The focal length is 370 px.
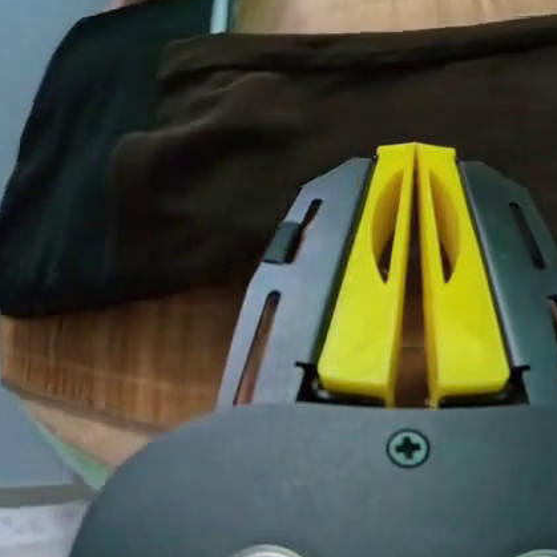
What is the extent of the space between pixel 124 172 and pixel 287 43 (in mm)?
180

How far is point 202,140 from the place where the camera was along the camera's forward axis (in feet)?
0.905

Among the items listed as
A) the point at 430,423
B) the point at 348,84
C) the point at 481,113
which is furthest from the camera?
the point at 348,84

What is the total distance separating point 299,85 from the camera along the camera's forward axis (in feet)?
0.986

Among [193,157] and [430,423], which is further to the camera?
[193,157]

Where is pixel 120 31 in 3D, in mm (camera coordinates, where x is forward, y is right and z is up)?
(370, -208, 261)

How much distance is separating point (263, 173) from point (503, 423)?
25.4cm

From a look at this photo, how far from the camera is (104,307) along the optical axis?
36.7cm

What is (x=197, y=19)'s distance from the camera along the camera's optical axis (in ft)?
1.107

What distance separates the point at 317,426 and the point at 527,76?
306 mm

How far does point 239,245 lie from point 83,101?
0.846ft

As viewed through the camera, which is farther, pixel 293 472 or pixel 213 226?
pixel 213 226

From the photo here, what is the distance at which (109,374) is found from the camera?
349 mm

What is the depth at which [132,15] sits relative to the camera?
0.377m

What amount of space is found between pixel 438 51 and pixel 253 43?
16.9 centimetres

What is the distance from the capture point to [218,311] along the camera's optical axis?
1.027ft

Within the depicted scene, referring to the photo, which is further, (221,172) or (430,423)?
(221,172)

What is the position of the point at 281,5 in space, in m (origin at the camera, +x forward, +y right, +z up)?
(0.377, -0.017, 0.319)

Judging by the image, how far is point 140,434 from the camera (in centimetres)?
32.4

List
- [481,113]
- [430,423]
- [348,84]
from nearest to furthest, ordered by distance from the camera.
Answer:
[430,423] < [481,113] < [348,84]

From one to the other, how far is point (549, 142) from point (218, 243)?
9.97 inches

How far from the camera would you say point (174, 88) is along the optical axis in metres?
0.311

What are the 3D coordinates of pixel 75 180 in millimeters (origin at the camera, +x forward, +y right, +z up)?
(345, -203, 78)
